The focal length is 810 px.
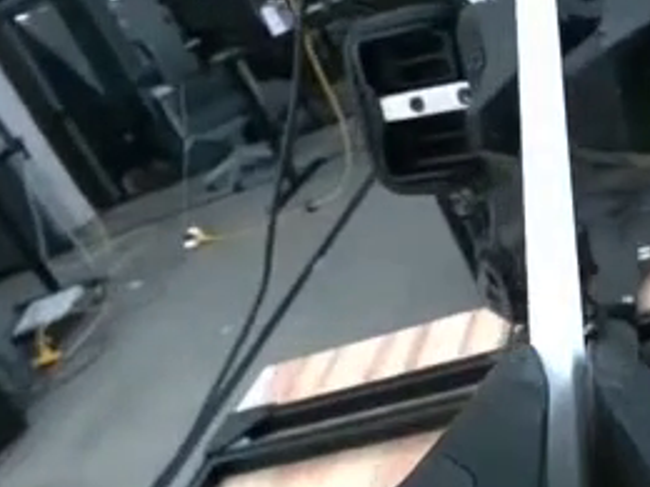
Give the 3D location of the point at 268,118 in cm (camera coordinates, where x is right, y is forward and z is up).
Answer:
(-32.9, 536.6, 80.1)

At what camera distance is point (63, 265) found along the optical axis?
18.830ft

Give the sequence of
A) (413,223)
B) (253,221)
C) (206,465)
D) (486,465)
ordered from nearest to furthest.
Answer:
(486,465) → (206,465) → (413,223) → (253,221)

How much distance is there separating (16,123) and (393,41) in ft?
18.415

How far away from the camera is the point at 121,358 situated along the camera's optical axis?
13.697 feet

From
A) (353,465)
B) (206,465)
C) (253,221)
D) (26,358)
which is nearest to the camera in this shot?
(353,465)

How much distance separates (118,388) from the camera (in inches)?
151.34

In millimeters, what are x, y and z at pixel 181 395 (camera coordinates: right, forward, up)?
(-556, 3449, -618)

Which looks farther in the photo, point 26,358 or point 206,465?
point 26,358

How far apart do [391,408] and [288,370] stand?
0.216 m

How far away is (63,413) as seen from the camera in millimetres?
3897

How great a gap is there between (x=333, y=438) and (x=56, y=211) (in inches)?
207.05

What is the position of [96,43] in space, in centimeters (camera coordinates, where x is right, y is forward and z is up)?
(-138.4, 541.9, 125.0)

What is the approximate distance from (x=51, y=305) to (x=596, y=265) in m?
4.581

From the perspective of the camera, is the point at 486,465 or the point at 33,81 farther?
the point at 33,81

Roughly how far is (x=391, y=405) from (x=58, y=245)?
208.56 inches

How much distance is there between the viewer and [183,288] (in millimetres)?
4769

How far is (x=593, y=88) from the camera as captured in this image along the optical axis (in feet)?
0.672

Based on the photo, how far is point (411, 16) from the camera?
293 millimetres

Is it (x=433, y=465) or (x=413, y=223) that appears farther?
(x=413, y=223)

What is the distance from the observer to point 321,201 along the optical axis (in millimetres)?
4931

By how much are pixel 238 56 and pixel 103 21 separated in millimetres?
937

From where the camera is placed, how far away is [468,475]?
0.223 feet
